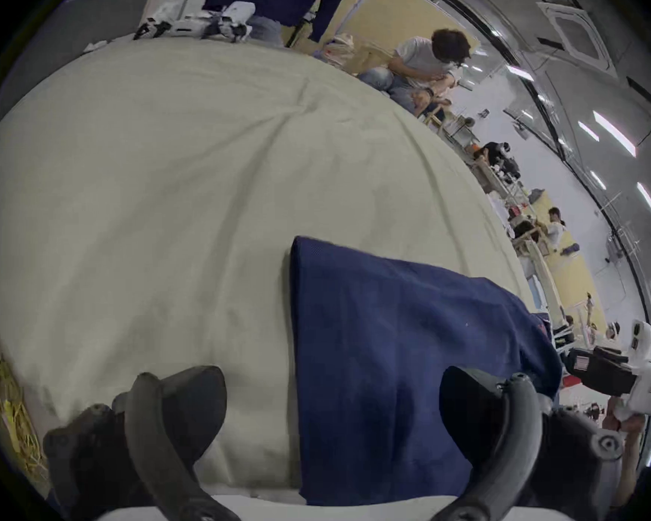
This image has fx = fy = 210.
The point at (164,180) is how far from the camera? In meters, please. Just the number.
0.110
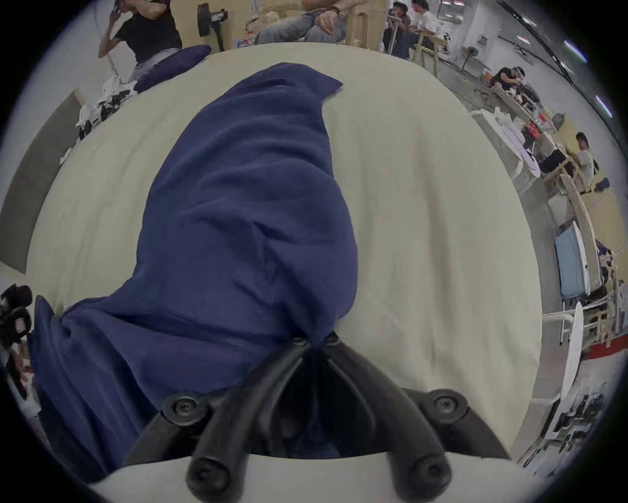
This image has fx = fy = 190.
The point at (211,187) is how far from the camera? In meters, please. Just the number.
0.125
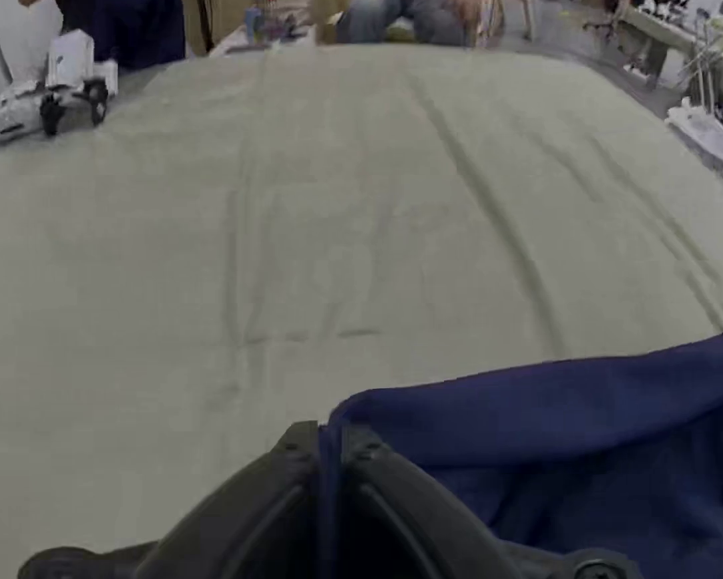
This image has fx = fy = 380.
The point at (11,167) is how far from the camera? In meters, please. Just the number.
0.495
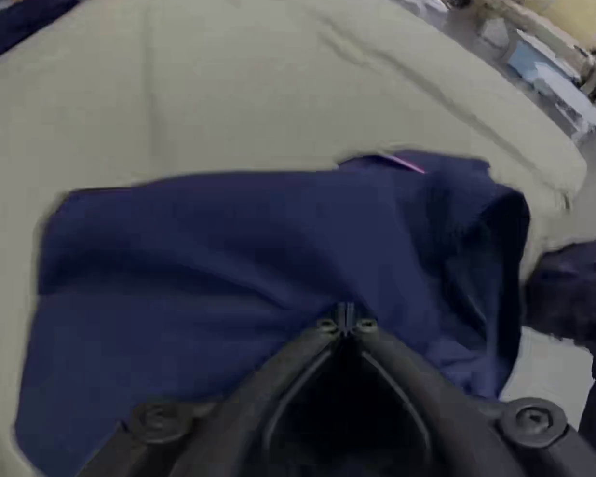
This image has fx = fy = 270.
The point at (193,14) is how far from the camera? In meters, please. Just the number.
0.305
